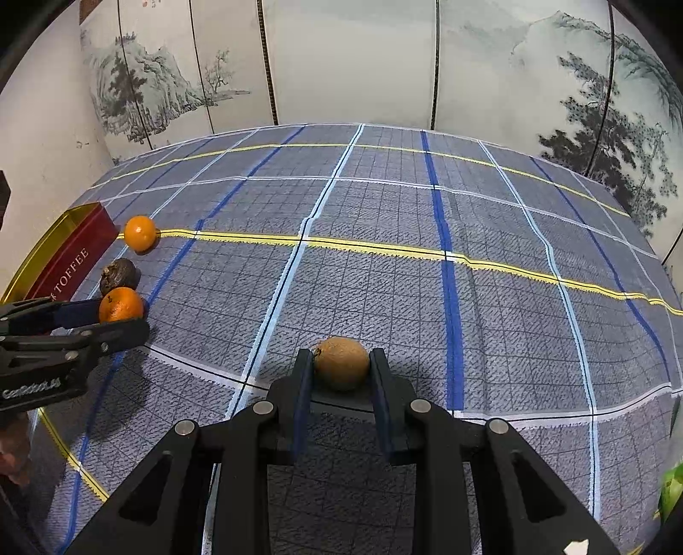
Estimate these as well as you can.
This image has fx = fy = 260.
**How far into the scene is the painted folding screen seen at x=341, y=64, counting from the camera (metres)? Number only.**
0.532

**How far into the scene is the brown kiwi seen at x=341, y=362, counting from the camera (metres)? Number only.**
0.107

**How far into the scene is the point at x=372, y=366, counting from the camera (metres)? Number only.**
0.106

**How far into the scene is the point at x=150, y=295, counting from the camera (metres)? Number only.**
0.166

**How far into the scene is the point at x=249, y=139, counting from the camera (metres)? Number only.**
0.387

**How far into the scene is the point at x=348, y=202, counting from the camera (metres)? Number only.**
0.222

